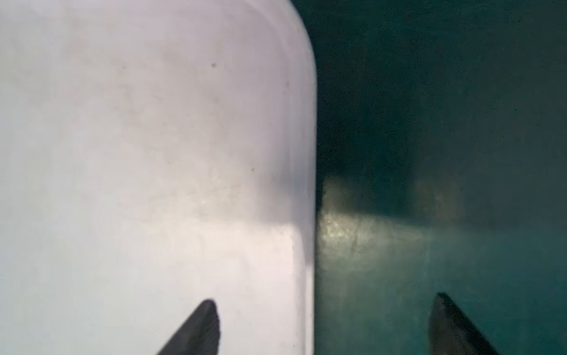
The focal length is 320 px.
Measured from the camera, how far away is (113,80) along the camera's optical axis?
0.114 meters

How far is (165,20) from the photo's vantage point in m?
0.103

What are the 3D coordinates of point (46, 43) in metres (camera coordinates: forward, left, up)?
(0.113, 0.080, 0.043)

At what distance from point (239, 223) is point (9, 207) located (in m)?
0.094

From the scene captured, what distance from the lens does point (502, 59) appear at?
0.091 meters

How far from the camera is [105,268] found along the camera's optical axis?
0.147 meters

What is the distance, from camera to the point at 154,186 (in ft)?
0.421

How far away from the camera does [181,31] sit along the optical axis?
0.104 metres

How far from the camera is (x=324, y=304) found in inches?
5.44

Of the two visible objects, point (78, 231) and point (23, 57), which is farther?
point (78, 231)

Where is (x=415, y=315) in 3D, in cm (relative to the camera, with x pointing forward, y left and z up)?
(13.2, -5.4, -5.1)

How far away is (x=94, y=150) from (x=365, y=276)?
112mm

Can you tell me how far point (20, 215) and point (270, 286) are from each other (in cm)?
10.4

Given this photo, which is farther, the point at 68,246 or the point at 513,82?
the point at 68,246

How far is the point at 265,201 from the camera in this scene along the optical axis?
0.123 m

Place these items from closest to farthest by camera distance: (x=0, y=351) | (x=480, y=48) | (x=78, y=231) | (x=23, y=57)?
1. (x=480, y=48)
2. (x=23, y=57)
3. (x=78, y=231)
4. (x=0, y=351)

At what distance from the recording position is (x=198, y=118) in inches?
4.52

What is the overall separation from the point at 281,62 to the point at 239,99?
0.064 feet

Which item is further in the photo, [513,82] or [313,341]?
[313,341]

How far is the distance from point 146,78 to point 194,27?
0.025 meters

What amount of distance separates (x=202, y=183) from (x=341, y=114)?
0.057 metres

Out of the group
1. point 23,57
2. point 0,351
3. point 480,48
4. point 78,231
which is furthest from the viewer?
point 0,351

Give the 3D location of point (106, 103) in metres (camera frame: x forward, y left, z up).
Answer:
(0.118, 0.062, 0.025)
